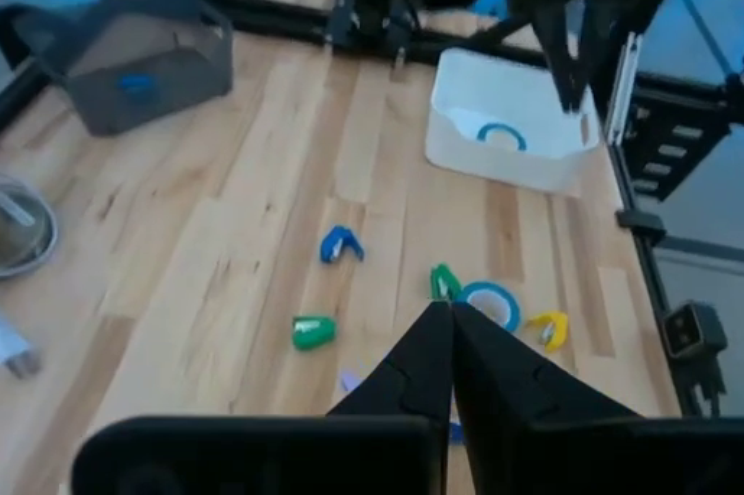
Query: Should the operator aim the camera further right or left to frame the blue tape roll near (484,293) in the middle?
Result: Right
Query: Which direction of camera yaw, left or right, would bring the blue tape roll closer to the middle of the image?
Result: Right
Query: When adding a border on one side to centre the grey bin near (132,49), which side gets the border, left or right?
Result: Left
